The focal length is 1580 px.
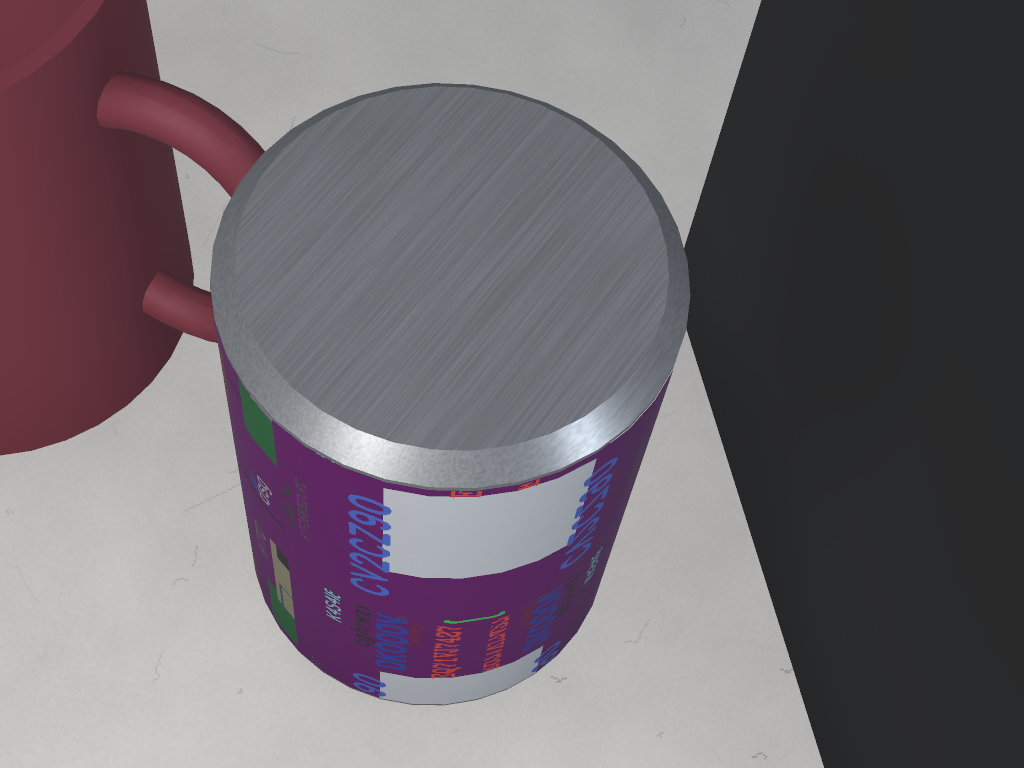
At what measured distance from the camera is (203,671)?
0.319 meters

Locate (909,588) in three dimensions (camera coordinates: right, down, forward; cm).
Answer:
(6.6, 3.4, 26.3)

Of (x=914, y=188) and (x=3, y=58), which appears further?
(x=3, y=58)

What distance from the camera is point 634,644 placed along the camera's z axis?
0.329m

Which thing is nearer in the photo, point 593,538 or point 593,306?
point 593,306

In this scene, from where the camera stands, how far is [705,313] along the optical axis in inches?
13.82

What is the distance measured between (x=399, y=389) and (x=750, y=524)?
0.136 meters

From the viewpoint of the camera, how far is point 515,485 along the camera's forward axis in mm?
228

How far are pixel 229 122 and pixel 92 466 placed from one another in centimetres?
10.2

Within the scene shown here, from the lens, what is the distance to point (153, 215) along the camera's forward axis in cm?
31.3

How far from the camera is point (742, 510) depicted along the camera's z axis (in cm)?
34.6

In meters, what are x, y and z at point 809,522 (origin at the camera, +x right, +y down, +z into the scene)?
(0.058, 0.027, 0.306)

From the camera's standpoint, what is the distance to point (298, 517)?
254 millimetres

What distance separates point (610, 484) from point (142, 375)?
0.135 metres

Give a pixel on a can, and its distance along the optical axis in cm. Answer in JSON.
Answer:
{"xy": [442, 379], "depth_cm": 23.0}

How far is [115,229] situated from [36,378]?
3.9 cm

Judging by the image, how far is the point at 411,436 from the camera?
22.5 cm

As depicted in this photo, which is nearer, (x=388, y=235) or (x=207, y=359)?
(x=388, y=235)
